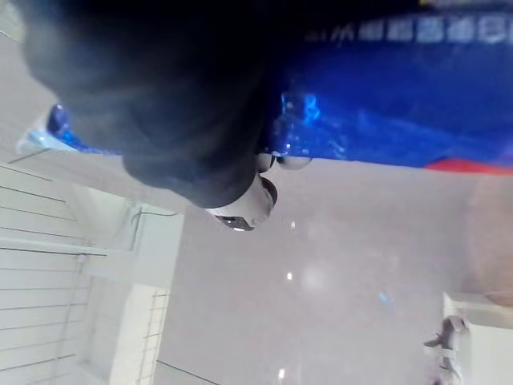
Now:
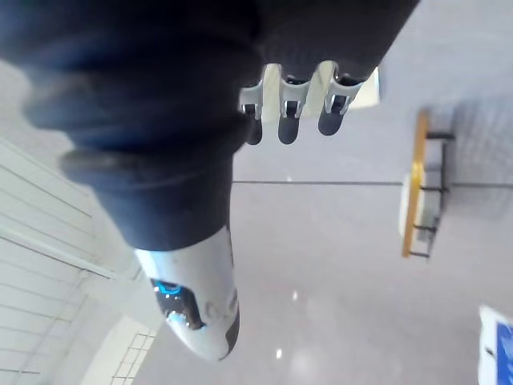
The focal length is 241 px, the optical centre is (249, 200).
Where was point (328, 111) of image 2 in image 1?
moved
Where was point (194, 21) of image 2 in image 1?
on the gripper
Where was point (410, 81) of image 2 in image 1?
out of view
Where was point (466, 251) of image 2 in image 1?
hidden
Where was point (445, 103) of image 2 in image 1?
out of view
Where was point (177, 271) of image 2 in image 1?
moved
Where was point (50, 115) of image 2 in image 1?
on the gripper
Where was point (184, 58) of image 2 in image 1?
on the gripper
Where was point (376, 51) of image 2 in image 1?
on the gripper
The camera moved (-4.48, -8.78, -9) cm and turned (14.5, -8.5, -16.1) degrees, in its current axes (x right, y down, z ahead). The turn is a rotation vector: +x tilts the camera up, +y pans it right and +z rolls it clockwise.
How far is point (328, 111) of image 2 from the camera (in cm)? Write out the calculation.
In image 1: it moved, so can't triangulate
Depth ~ 15.5 cm
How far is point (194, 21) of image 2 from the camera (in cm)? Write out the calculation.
In image 1: it moves with the camera, so can't triangulate
Depth ~ 4.3 cm
